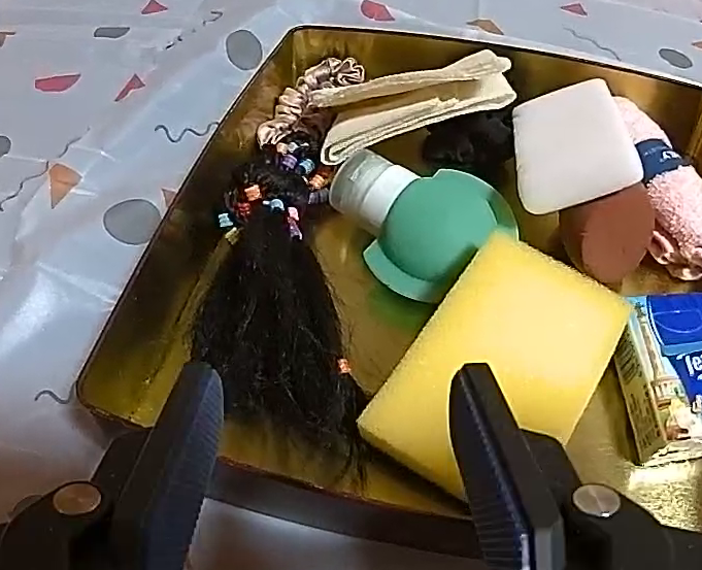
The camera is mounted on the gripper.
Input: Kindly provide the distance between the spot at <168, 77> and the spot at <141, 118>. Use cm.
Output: 4.1 cm
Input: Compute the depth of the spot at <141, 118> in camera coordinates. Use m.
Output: 0.377 m
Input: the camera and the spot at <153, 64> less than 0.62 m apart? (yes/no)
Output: yes
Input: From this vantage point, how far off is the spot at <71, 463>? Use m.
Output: 0.242 m
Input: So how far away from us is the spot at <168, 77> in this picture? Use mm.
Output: 399 mm
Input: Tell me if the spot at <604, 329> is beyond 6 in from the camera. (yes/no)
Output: yes
